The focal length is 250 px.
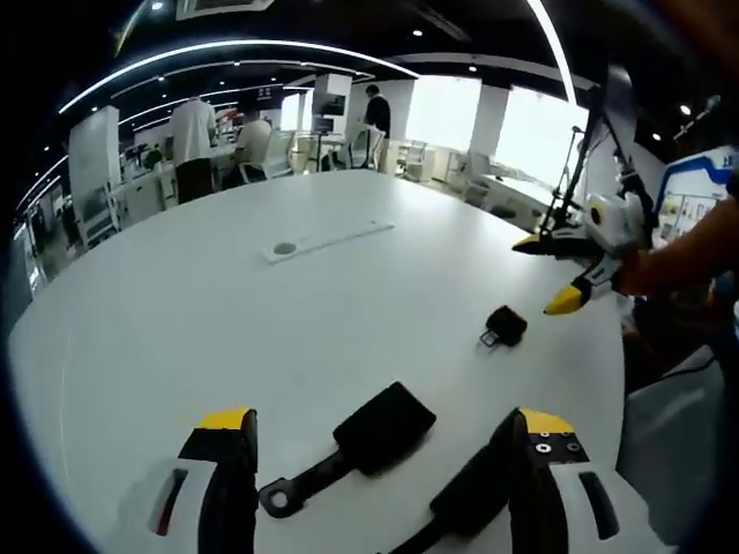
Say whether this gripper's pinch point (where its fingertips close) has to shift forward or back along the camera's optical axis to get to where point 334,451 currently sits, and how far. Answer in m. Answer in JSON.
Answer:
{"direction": "forward", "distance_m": 0.054}

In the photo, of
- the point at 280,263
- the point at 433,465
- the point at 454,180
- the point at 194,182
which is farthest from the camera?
the point at 454,180

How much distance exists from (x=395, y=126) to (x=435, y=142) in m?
1.054

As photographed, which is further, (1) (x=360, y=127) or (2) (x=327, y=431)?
(1) (x=360, y=127)

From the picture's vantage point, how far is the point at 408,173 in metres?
3.878

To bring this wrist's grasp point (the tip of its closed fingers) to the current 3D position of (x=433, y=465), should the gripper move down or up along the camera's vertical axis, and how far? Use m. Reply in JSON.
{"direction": "down", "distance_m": 0.086}

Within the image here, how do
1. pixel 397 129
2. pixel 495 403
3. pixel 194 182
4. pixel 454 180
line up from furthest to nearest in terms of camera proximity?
1. pixel 397 129
2. pixel 454 180
3. pixel 194 182
4. pixel 495 403

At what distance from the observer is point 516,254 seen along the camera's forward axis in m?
0.528

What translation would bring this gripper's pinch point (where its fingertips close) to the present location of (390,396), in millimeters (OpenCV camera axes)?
(4, 24, 72)

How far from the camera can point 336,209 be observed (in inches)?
22.63

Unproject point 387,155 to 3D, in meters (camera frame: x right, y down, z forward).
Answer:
(0.084, -2.021, 3.116)

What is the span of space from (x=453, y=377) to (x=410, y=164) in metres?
4.280

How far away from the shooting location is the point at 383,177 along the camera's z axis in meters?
0.956

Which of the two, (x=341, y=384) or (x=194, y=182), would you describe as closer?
(x=341, y=384)

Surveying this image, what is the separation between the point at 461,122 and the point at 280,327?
5093 mm

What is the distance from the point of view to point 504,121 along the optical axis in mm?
3190

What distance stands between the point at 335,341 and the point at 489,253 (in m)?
0.398

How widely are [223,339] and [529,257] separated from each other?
64.2cm

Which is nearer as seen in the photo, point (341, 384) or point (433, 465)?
point (433, 465)

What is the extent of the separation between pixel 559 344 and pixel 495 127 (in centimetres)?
473.7

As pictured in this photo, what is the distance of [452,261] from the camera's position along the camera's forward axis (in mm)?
440

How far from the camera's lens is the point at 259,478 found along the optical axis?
0.136 metres

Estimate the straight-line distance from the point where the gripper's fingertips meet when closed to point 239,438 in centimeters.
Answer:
7.4

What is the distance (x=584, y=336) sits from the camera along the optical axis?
1.062ft

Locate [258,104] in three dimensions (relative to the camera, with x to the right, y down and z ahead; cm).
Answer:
(-143.5, -222.1, 191.9)

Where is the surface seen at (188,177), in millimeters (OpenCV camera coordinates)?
(-1797, -1103, 1549)

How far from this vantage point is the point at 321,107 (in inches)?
100.72
